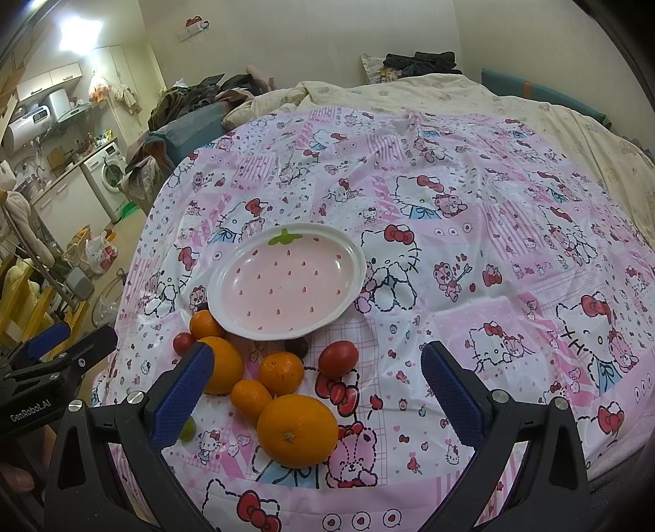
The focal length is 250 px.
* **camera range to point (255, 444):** 7 in
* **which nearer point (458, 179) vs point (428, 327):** point (428, 327)
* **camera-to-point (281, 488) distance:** 6 in
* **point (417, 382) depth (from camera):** 8 in
